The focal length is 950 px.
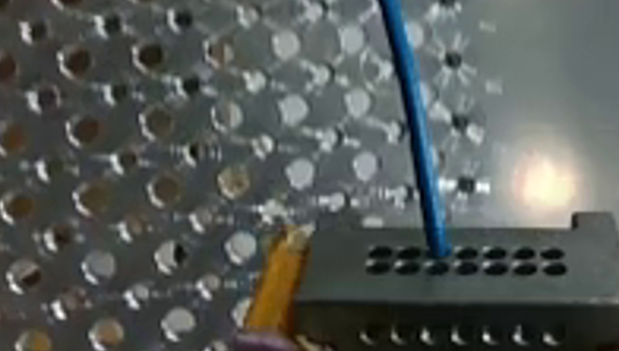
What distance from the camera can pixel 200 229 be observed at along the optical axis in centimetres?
29.1

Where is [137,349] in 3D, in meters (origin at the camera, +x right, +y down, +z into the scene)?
(-0.049, 0.050, 0.291)

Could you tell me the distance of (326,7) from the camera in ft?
0.954

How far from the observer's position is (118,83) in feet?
0.945

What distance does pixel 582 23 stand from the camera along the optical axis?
296mm

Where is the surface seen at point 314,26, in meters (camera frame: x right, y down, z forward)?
(0.001, -0.045, 0.290)

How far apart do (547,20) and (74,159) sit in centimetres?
14.9

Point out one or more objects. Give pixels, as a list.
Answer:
- connector (462, 311)

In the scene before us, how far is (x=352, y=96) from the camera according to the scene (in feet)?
0.962

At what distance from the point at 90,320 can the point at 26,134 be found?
0.056 m

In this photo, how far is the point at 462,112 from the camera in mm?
295

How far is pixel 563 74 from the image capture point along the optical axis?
0.296 m

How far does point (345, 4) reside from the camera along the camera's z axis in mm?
291

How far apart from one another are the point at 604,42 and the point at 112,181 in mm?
158
